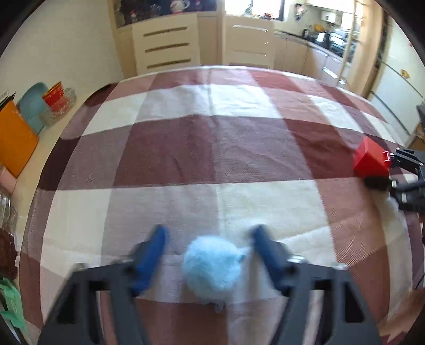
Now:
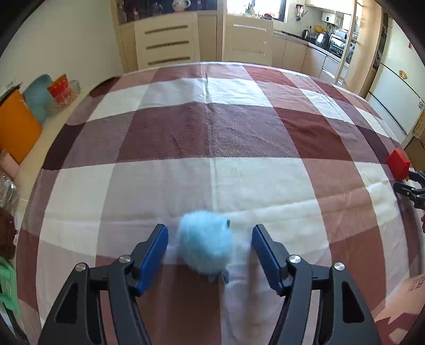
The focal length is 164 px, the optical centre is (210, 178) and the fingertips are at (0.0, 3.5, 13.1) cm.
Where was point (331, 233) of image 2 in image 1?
[341, 260]
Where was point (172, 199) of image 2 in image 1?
[176, 233]
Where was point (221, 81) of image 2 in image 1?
[225, 88]
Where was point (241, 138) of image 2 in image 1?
[249, 159]
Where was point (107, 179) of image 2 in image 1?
[105, 206]
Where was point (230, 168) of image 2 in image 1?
[238, 196]
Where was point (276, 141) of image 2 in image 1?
[287, 160]
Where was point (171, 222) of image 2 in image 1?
[176, 259]
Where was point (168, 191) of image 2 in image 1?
[171, 224]
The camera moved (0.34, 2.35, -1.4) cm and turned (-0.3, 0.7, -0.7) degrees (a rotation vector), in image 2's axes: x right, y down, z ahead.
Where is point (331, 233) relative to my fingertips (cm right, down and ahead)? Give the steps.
Same point in image 1: (341, 260)
Lens distortion: too large to triangulate
Depth by eye ~ 11.5 cm
Right of the camera ~ 11.2 cm
Down from the camera ~ 5.1 cm
Offset = (right, down, depth) - fingertips = (11.2, 5.1, 11.5) - (0.0, 3.5, 13.1) = (11.2, 1.6, -1.6) cm
If I closed now, would that point be between the fingertips? no
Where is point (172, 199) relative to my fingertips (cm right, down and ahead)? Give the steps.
Same point in image 1: (176, 233)
Lens distortion: small
Without the rotation = (176, 233) rotated by (0.3, -0.7, 0.7) degrees = (173, 232)
Parallax in y = 232 - 199 = 33 px
Pixels from centre = 232 - 178 = 54 px
Depth = (focal length * move down - pixels from centre * move ahead) / parallax = (164 * 2.35 - 54 * (-1.4)) / 33 = (385.4 - (-75.6)) / 33 = 461 / 33 = 14.0 cm
Right of the camera = (x - centre x) * depth / focal length = (172 - 210) * 14.0 / 164 = -3.2 cm
Down from the camera = (y - centre y) * depth / focal length = (199 - 178) * 14.0 / 164 = 1.8 cm
Offset = (right, down, depth) - fingertips = (-3.2, 1.8, 14.0) - (0.0, 3.5, 13.1) = (-3.2, -1.7, 0.9) cm
If I closed now, would that point be between the fingertips? maybe
